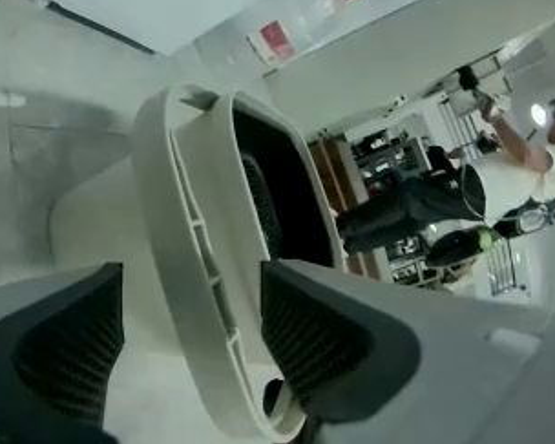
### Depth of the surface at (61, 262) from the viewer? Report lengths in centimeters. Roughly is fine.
22

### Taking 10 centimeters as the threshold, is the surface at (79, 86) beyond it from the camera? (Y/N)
Y

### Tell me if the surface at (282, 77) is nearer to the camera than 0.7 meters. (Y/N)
N

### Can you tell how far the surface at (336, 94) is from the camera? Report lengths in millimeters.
1411

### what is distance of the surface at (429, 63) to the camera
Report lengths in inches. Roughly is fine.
50

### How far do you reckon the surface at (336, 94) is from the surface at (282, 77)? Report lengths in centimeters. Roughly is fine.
32

